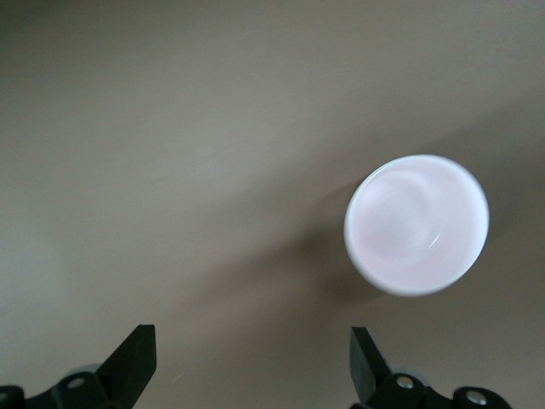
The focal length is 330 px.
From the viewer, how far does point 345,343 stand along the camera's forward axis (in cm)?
34.9

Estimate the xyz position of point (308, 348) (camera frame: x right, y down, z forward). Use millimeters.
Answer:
(36, 149, 350)

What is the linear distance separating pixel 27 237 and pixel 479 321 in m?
0.478

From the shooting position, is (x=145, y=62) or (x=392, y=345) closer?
(x=145, y=62)

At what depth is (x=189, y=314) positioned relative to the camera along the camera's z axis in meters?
0.346

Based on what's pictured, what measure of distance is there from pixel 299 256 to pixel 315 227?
33 mm

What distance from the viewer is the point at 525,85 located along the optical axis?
0.308 m

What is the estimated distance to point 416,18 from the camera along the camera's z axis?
301mm

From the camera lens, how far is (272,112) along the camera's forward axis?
1.033 feet

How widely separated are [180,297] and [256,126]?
191mm

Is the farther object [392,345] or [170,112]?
[392,345]

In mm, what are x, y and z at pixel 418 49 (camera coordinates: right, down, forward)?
(133, -147, 305)

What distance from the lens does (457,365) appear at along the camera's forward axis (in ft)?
1.153

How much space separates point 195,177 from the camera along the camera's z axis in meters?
0.325

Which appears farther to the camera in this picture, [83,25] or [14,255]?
[14,255]

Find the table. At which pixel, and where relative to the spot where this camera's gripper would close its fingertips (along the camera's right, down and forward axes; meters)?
(169, 128), offset (-0.091, -0.139, 0.154)

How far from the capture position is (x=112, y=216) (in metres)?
0.331

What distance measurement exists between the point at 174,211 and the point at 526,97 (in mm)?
356
